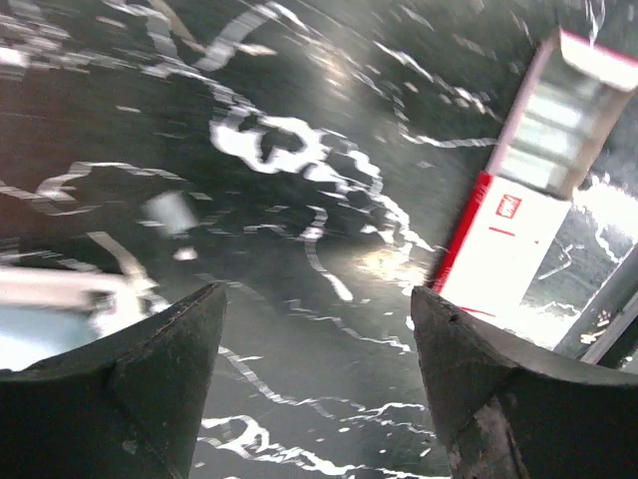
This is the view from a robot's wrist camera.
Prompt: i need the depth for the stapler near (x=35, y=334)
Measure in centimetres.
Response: About 13.1 centimetres from the camera.

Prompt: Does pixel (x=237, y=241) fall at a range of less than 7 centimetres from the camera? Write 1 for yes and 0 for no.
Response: 0

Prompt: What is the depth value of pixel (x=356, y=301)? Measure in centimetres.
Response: 19.0 centimetres or so.

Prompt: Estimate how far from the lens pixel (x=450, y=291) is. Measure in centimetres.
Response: It's about 18.1 centimetres away.

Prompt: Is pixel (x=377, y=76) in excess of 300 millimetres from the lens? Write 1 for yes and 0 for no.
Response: 0

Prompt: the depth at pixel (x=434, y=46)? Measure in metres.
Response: 0.151 metres, roughly.

